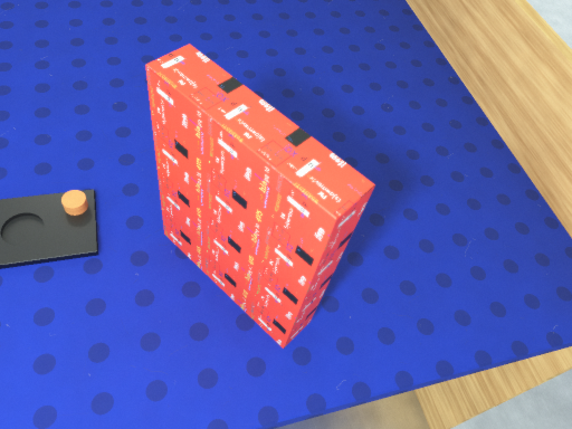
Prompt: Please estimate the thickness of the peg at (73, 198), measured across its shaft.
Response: 25mm

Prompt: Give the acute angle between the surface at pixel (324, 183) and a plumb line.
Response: 90 deg

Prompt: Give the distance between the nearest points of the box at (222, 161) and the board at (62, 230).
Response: 71mm

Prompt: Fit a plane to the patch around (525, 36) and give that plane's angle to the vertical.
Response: 0 deg

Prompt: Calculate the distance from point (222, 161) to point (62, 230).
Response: 259mm

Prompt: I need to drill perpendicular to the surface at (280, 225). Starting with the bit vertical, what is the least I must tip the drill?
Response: 90 deg

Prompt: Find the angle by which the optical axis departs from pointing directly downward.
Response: 36 deg

